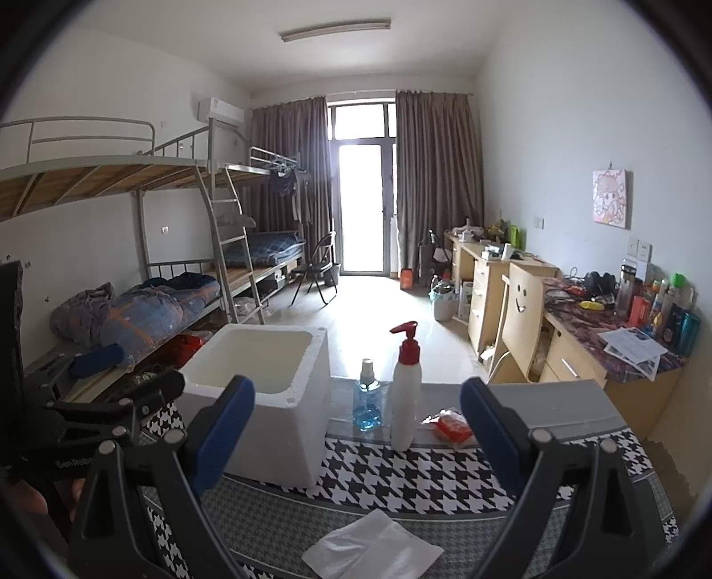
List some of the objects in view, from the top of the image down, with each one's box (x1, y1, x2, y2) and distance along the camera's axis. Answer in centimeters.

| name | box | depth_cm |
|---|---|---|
| white air conditioner | [198, 98, 245, 126] | 236.3 |
| black folding chair | [290, 231, 338, 306] | 328.6 |
| blue plaid quilt | [224, 231, 306, 267] | 319.7 |
| trash bin | [324, 263, 341, 286] | 333.5 |
| wooden chair | [487, 263, 544, 384] | 107.0 |
| trash bin | [429, 281, 458, 322] | 245.8 |
| white pump bottle | [390, 321, 422, 452] | 33.0 |
| white foam box | [175, 324, 332, 488] | 26.0 |
| clear blue spray bottle | [353, 359, 383, 432] | 39.4 |
| red plastic package | [422, 408, 474, 447] | 37.8 |

